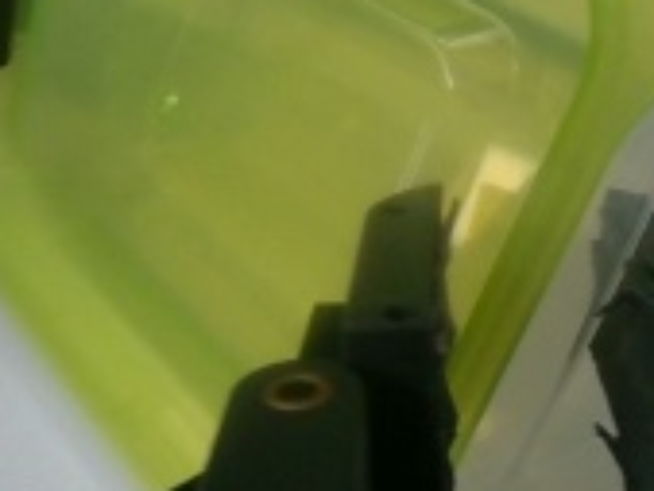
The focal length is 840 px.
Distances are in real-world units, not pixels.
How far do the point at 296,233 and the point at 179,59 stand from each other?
4.4cm

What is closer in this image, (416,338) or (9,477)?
(416,338)

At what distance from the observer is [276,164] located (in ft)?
0.495

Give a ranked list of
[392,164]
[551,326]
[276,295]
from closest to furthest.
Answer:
1. [551,326]
2. [392,164]
3. [276,295]

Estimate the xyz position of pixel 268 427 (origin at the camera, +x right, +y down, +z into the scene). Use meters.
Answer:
(-0.004, 0.014, 0.069)

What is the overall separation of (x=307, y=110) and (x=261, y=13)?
20mm

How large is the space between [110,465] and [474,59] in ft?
0.402

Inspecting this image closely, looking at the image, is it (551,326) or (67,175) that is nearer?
(551,326)

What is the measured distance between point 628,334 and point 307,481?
0.123 ft

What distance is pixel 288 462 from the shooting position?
64 mm

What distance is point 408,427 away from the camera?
0.075 m

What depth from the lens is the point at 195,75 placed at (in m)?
0.163

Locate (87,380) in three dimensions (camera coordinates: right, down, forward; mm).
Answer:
(-48, 28, 181)

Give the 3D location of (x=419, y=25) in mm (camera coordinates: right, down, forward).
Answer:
(14, -32, 120)

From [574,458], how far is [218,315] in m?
0.072

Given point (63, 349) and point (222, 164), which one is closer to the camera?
point (222, 164)

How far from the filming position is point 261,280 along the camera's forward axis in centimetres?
15.7

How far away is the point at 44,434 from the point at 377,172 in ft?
0.365

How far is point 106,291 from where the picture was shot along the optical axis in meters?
0.183

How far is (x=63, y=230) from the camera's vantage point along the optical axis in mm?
189

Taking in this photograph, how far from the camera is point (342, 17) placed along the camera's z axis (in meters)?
0.132

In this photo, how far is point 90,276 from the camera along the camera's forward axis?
0.607 ft

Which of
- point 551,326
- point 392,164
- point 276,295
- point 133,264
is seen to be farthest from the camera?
point 133,264
